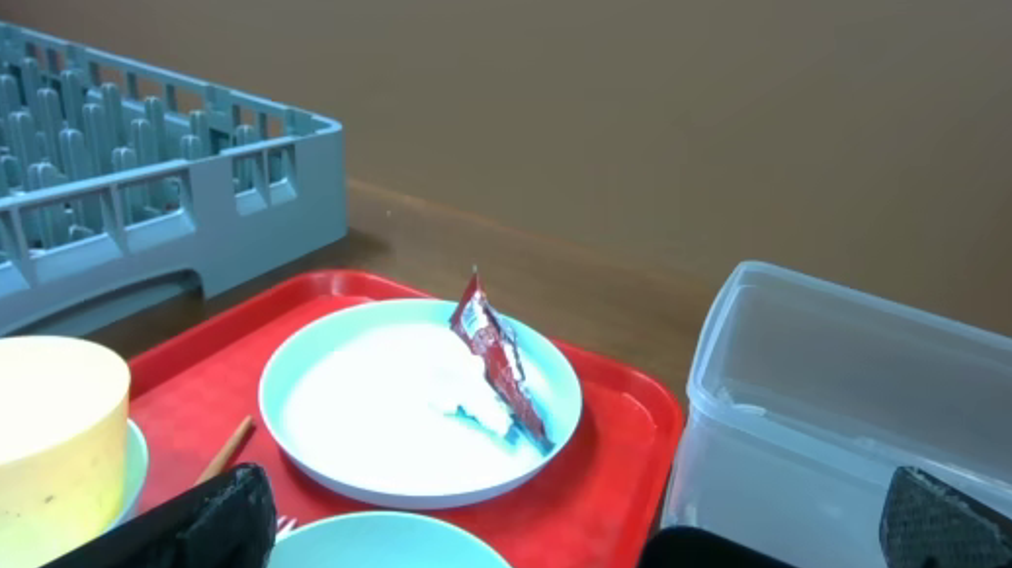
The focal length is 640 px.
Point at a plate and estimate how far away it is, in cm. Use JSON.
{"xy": [374, 373], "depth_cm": 40.2}
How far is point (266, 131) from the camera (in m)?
0.578
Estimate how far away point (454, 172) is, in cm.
67.7
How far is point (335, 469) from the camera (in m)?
0.325
